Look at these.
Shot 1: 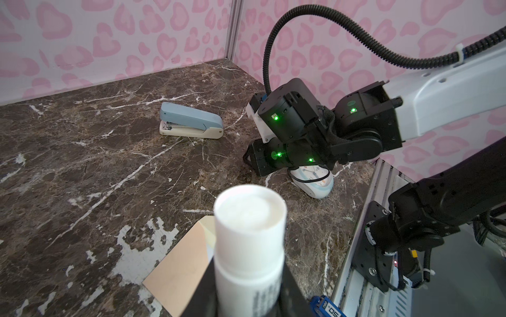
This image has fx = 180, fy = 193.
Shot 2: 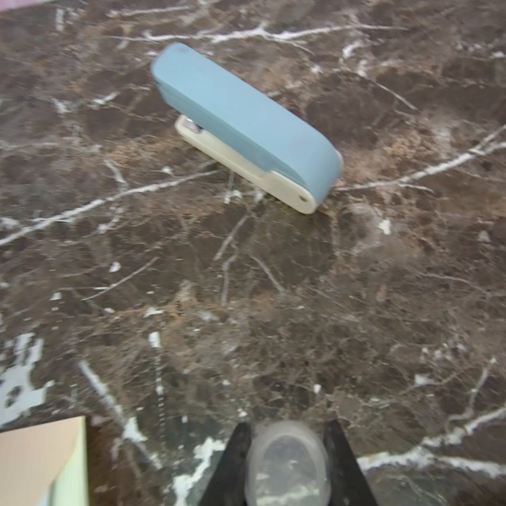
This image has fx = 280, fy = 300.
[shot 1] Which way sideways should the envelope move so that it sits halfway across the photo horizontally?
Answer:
right
